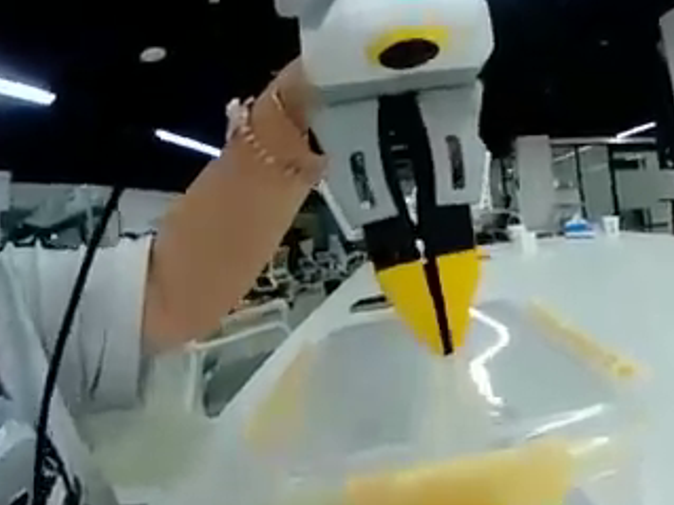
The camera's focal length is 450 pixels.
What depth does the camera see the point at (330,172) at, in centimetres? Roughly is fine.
Around 20 centimetres.
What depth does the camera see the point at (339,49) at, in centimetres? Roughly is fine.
Around 15 centimetres.
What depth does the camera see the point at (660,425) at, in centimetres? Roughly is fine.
Around 20 centimetres.
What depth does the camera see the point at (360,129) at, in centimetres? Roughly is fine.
Around 19 centimetres.
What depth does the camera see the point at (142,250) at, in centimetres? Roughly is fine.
Around 33 centimetres.
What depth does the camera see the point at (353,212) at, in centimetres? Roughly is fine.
Around 20 centimetres.
